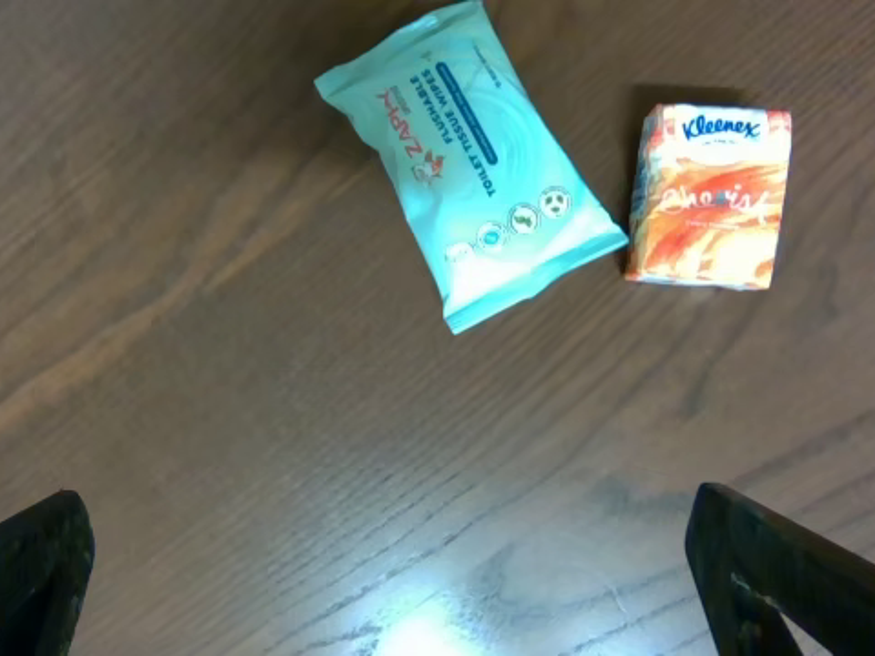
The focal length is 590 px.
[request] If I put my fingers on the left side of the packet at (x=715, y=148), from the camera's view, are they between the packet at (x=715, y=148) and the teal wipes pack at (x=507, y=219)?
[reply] yes
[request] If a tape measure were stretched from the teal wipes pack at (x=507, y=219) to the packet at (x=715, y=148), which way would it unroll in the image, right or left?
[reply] right
